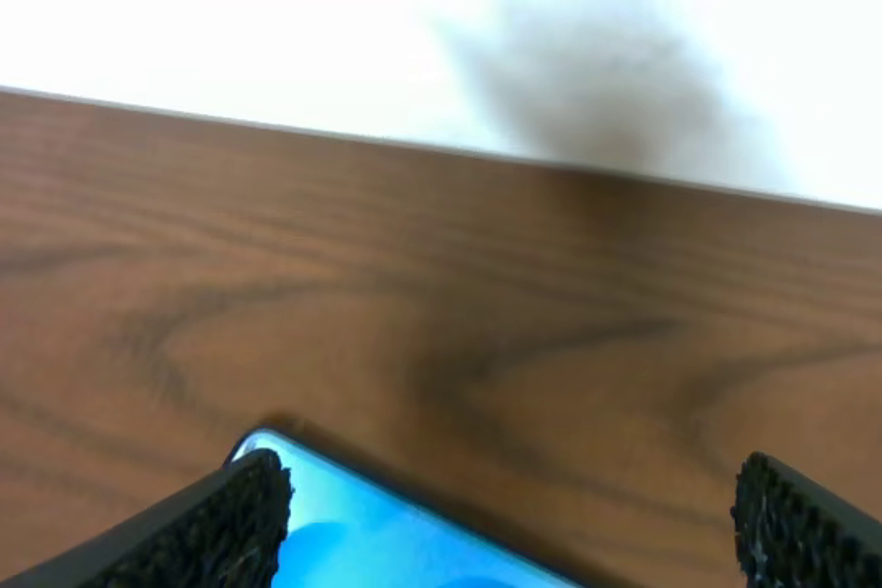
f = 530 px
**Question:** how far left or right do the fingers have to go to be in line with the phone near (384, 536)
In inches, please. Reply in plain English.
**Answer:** The left-right offset of the phone near (384, 536) with respect to the end effector is 1.7 in to the left.

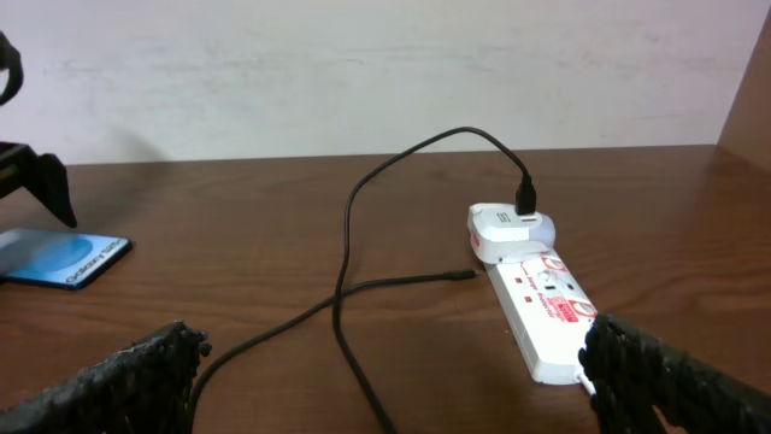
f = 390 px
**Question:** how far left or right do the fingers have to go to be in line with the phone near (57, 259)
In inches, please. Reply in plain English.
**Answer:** The left-right offset of the phone near (57, 259) with respect to the end effector is 12.9 in to the left.

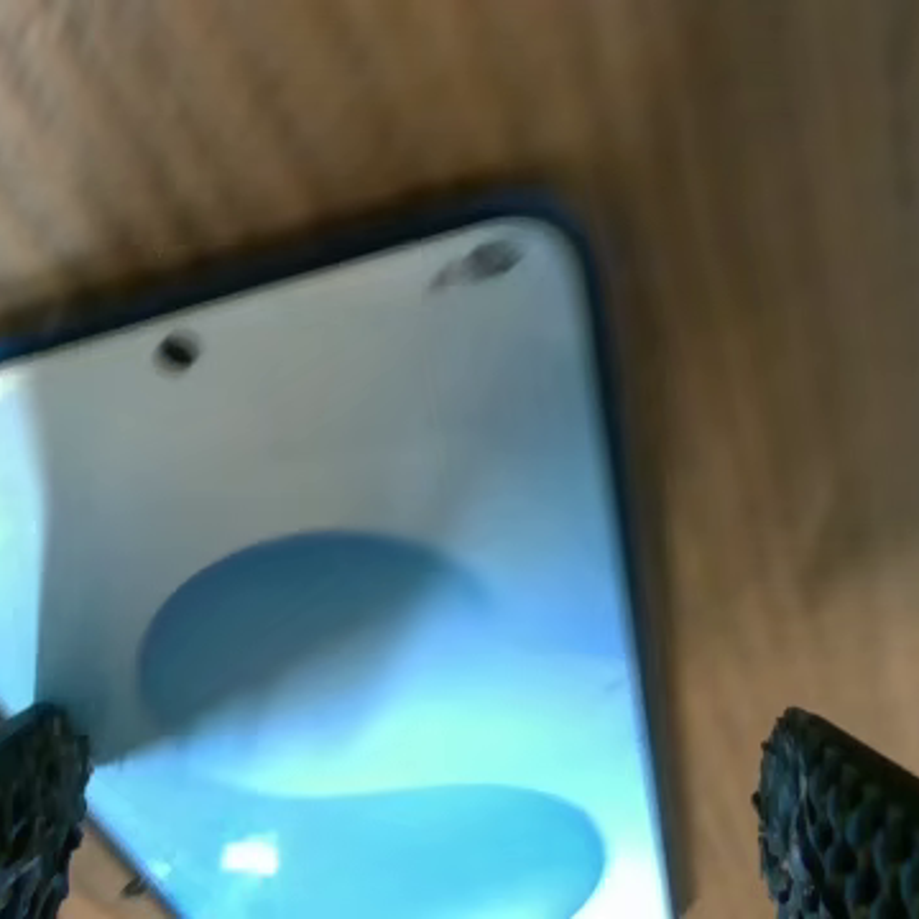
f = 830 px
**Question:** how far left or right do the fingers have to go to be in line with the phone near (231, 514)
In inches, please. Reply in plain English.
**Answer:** The left-right offset of the phone near (231, 514) with respect to the end effector is 0.8 in to the left.

